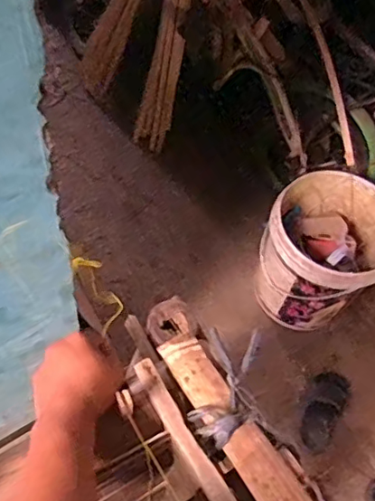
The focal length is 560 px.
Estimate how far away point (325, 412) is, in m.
1.44
